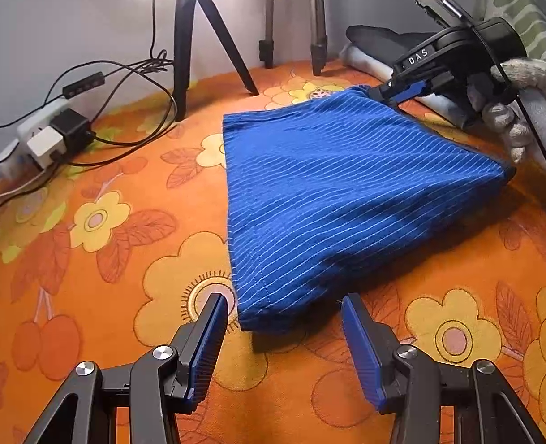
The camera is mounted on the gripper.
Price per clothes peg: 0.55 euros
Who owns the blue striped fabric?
Can't tell from the photo
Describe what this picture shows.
Robot grippers are around a piece of blue striped cloth on a table with a flowery orange covering, with cables and plugs off to the left.
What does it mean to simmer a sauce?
Cook it gently just below boiling
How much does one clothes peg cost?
One clothes peg costs 0.55 euros.
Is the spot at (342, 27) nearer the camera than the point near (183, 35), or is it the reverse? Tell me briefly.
The point near (183, 35) sits closer.
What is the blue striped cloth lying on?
An orange floral tablecloth
